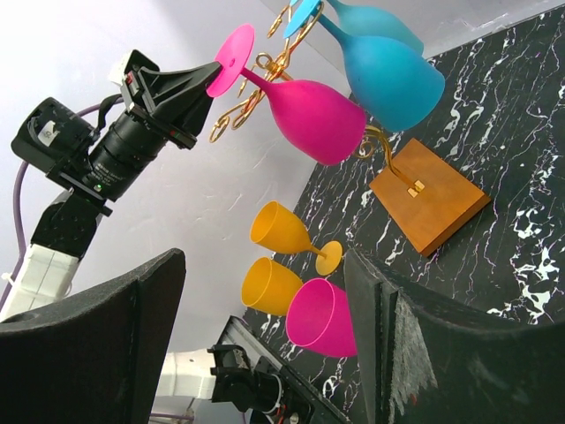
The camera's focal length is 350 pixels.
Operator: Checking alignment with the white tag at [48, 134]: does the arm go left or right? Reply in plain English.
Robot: For alignment with the white tag at [48, 134], the direction of travel is left.
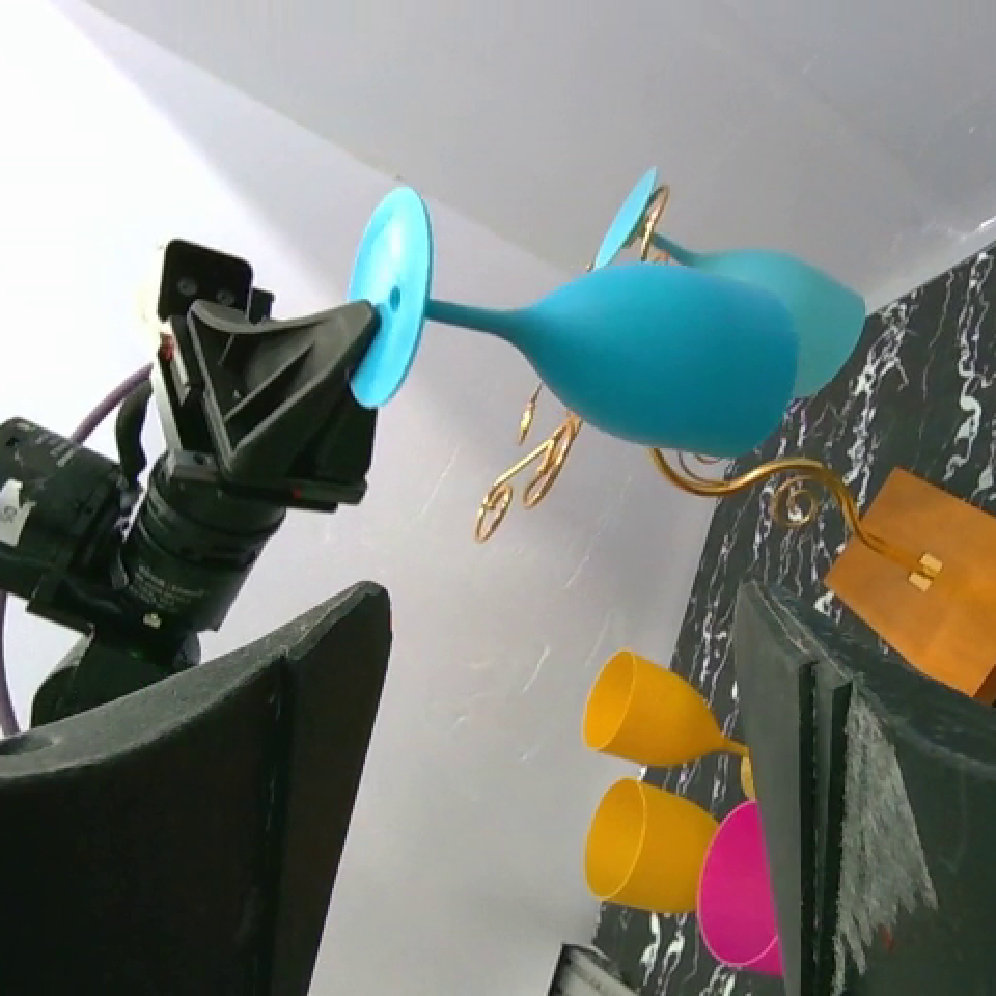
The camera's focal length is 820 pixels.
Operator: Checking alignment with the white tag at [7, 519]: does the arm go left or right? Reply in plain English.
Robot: For alignment with the white tag at [7, 519], the direction of travel is left.
